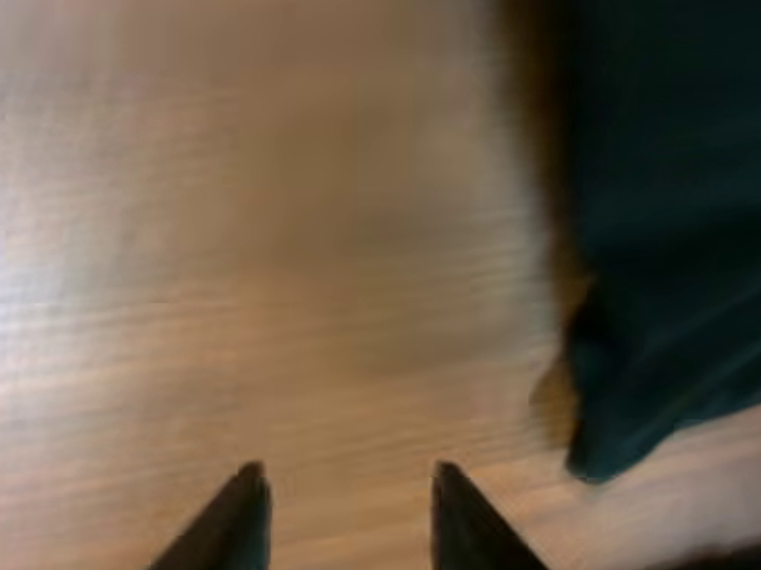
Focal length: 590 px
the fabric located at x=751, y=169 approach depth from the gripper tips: 3.1 in
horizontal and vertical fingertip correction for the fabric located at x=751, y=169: right: 4.1 in, up: 1.3 in
